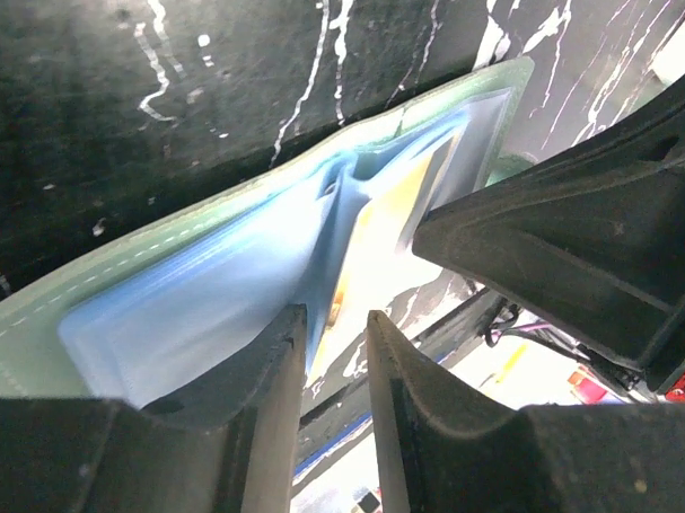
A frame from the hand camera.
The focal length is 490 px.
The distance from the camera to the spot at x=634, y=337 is 14.2 cm.
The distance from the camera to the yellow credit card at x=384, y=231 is 15.3 cm.
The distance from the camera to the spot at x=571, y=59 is 18.6 cm.
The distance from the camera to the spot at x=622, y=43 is 21.4 cm.
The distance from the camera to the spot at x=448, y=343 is 40.8 cm.
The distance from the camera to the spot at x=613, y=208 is 13.4 cm.
